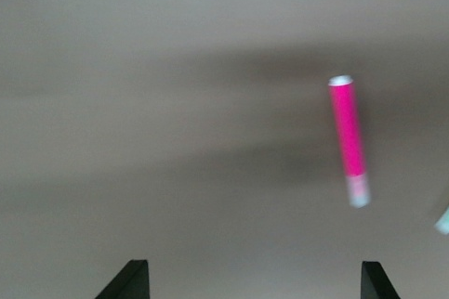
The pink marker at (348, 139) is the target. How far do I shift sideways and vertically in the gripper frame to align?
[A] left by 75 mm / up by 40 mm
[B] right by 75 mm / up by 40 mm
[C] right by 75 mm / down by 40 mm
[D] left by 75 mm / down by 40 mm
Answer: [B]
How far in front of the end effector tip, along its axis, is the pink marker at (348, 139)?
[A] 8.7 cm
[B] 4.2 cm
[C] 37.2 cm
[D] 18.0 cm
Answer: [D]
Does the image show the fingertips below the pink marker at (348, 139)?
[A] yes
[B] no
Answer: [A]
